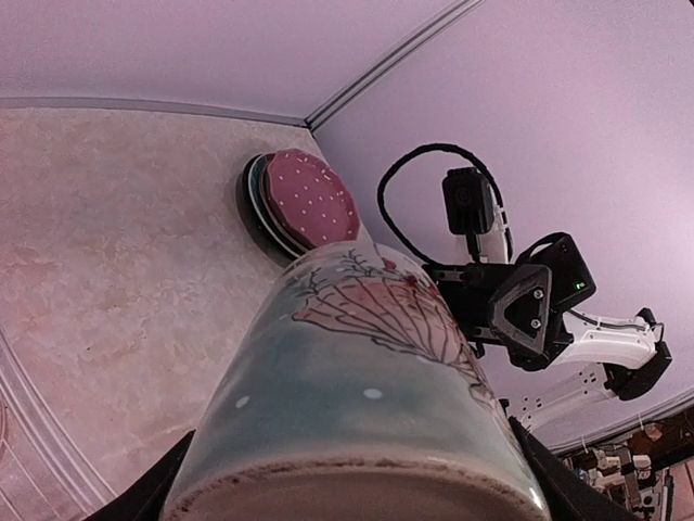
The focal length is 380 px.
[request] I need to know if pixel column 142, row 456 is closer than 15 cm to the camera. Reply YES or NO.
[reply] NO
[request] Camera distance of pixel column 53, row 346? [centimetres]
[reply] 27.2
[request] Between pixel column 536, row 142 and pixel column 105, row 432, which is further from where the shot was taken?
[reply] pixel column 536, row 142
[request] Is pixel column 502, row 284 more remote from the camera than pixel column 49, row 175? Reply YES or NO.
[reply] NO
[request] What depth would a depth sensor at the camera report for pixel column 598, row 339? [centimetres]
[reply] 38.4
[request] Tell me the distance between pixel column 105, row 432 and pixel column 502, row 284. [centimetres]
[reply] 36.0
